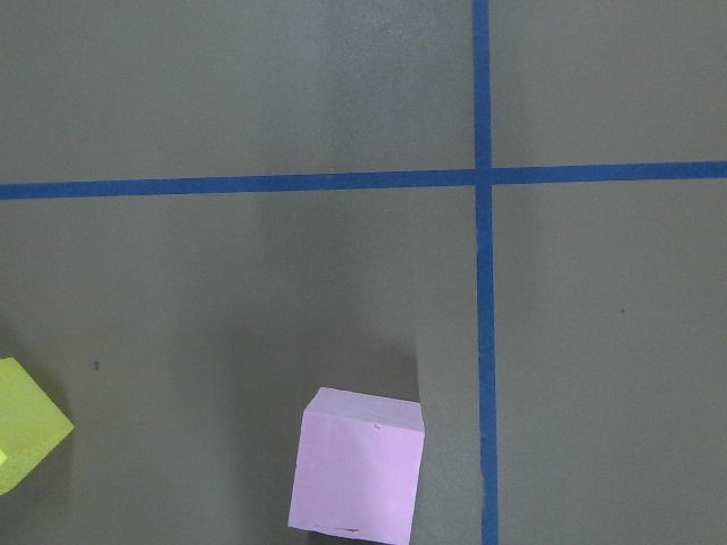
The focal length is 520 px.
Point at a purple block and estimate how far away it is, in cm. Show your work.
Location: (361, 442)
Edges: (298, 457), (417, 474)
Apparent span = √((417 − 298)² + (474 − 457)²) = 120 px
Actual span ≈ 6.1 cm
Distance = focal length × actual span / apparent span = 520 × 6.1 / 120 = 26.4 cm
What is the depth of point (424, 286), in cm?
32.2
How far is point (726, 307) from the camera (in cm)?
31.1
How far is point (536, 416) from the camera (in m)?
0.32
